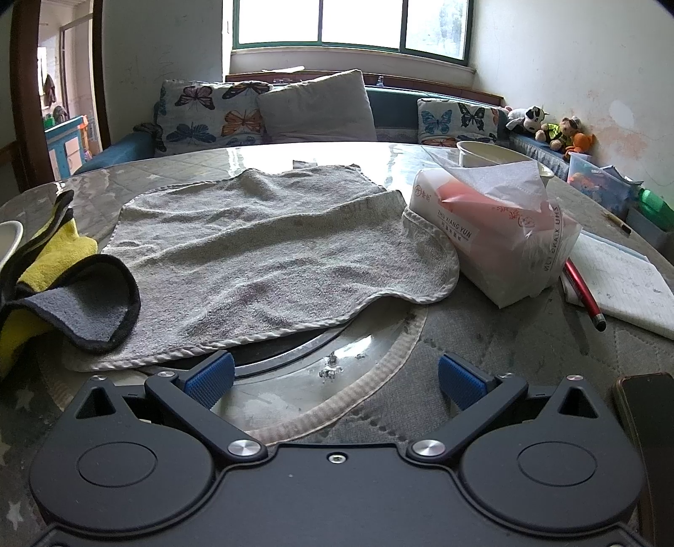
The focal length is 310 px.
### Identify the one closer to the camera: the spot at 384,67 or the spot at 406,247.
The spot at 406,247

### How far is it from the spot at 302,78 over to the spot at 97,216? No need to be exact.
1786 millimetres

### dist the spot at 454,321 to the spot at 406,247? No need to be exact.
81 millimetres

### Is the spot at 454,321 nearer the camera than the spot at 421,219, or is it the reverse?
The spot at 454,321

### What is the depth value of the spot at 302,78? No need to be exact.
1642 millimetres

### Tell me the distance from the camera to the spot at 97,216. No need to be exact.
288 millimetres

